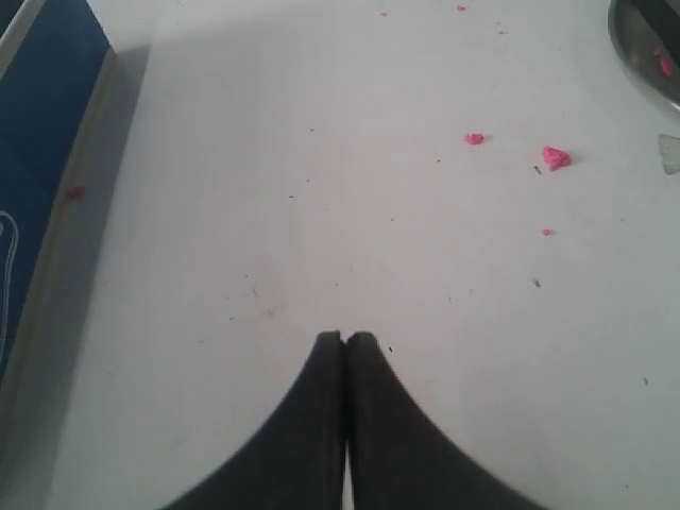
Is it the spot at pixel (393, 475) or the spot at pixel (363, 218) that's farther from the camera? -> The spot at pixel (363, 218), it's more distant.
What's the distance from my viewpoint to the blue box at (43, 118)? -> It's roughly 34 centimetres from the lens.
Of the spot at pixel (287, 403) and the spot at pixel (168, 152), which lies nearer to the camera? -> The spot at pixel (287, 403) is closest.
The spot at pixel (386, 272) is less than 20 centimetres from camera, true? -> no
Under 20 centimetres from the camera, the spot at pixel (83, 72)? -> no
